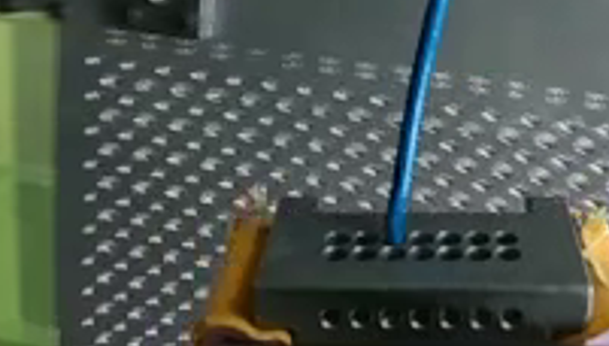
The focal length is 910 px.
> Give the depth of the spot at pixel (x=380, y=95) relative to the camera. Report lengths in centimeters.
48 cm.
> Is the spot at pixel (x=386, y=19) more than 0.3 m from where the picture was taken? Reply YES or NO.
YES.
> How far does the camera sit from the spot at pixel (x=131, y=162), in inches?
21 in.
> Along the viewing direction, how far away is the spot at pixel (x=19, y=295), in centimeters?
58 cm.
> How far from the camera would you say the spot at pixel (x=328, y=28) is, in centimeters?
47 cm.
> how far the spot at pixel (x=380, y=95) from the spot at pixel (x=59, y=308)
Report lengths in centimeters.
24 cm.
